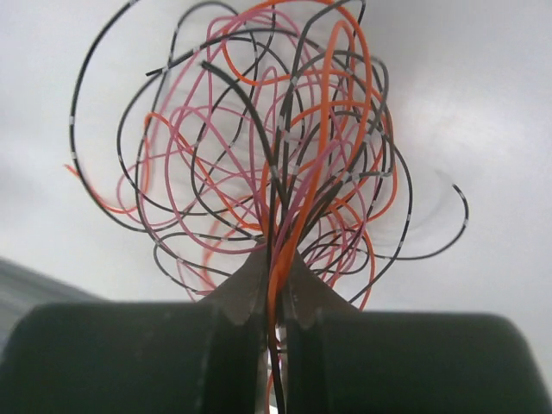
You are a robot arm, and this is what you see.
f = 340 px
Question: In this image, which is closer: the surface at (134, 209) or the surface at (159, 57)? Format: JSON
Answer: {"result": "surface at (159, 57)"}

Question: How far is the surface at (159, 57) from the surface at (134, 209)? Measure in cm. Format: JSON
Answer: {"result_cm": 9.8}

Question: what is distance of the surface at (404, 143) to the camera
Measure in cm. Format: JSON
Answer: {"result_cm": 17.4}

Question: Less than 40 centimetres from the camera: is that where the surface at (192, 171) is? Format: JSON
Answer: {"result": true}

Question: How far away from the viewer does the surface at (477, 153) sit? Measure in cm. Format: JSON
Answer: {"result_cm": 16.9}

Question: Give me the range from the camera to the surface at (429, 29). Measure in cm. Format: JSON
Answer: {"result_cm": 15.5}

